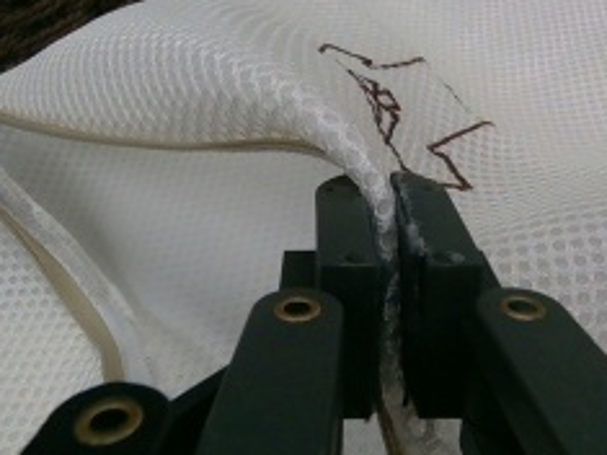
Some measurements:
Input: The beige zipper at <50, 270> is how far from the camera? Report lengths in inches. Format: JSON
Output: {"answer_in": 6.7}
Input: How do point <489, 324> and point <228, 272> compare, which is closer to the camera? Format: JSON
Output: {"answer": "point <489, 324>"}
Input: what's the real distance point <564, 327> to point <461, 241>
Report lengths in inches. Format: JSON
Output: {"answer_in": 0.8}
